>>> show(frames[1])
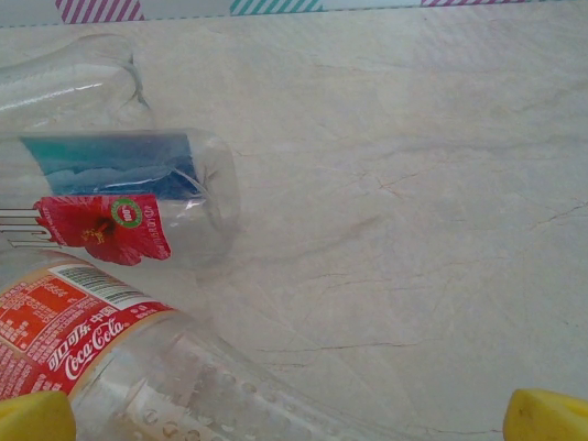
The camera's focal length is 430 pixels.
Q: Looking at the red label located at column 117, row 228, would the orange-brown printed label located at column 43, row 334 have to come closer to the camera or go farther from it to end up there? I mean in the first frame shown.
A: farther
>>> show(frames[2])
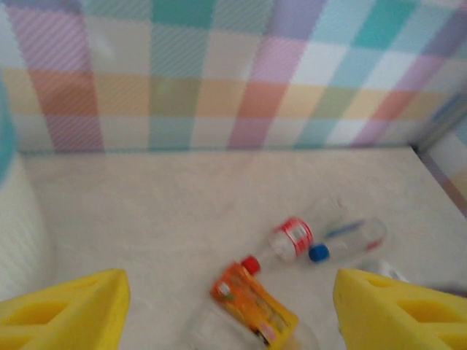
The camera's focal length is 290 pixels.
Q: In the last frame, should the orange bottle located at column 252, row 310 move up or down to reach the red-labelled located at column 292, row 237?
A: up
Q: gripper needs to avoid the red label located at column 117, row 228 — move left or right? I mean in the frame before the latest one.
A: right
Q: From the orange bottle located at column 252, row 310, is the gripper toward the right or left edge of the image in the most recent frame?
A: left
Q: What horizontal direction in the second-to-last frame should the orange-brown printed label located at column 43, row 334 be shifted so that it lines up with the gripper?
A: right
